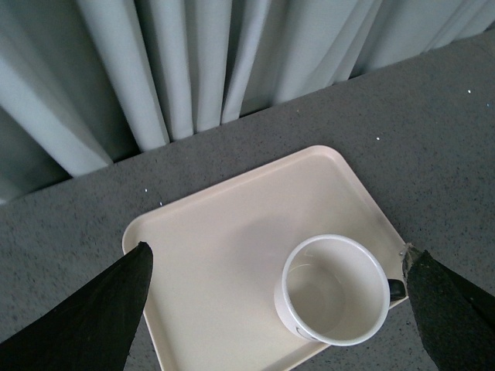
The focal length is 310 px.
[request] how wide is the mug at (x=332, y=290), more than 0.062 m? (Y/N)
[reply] Y
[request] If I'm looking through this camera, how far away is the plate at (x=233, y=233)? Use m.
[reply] The camera is 0.376 m from the plate at (x=233, y=233).
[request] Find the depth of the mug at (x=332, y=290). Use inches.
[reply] That's 13.6 in.
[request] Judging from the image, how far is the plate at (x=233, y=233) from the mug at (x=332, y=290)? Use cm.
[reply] That's roughly 13.2 cm.
